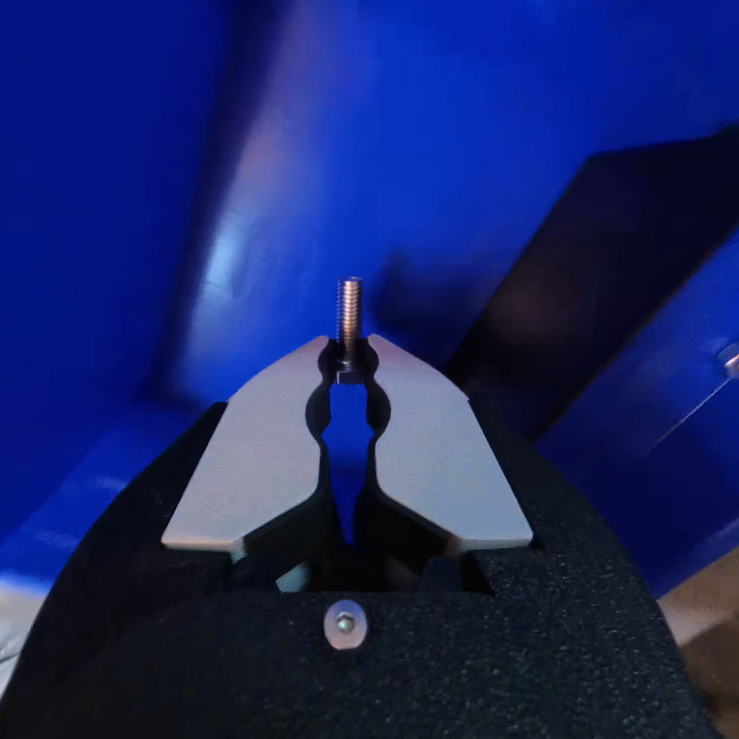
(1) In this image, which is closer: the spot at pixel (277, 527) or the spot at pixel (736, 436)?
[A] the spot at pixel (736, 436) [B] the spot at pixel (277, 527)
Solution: [B]
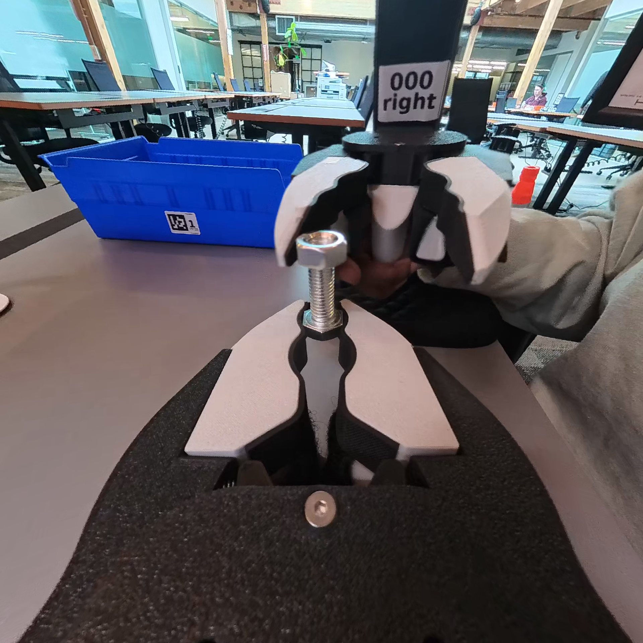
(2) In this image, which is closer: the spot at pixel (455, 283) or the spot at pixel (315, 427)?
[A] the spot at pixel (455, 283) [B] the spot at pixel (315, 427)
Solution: [B]
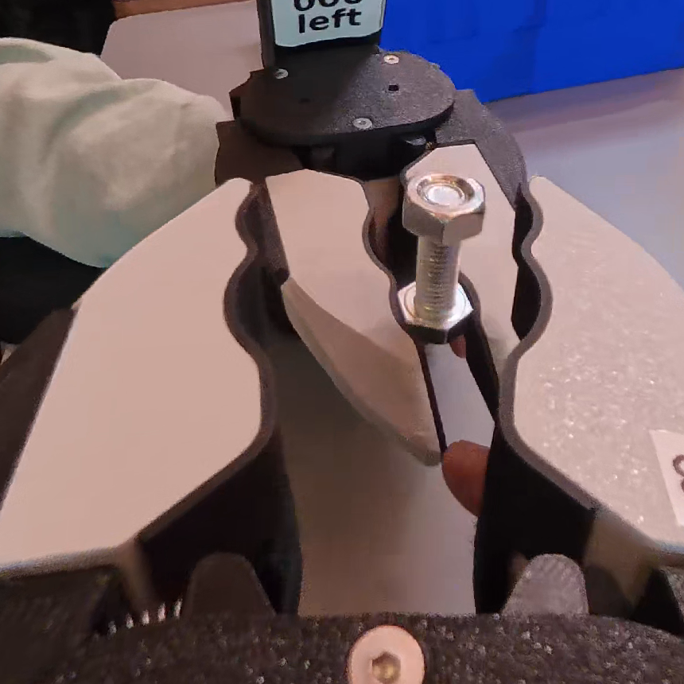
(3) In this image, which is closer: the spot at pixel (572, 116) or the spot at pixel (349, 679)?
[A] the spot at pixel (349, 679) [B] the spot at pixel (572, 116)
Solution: [A]
